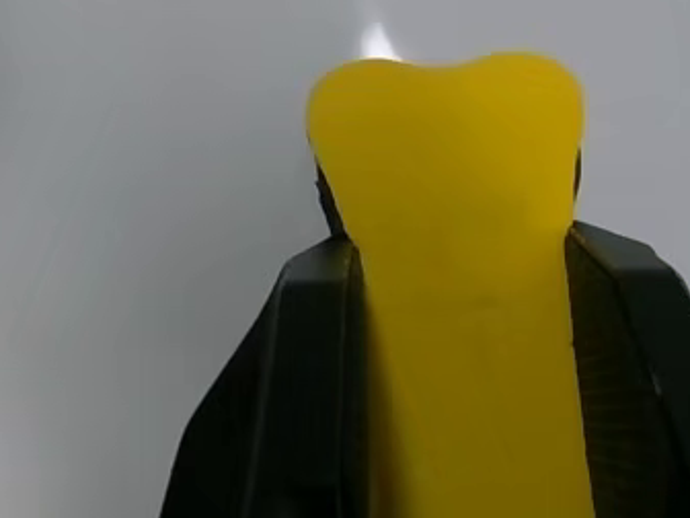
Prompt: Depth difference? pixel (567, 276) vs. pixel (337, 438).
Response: around 30 mm

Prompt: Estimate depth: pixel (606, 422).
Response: around 80 mm

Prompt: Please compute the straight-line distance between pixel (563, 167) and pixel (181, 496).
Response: around 60 mm

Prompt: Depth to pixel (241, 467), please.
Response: around 66 mm

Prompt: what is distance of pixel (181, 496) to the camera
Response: around 65 mm

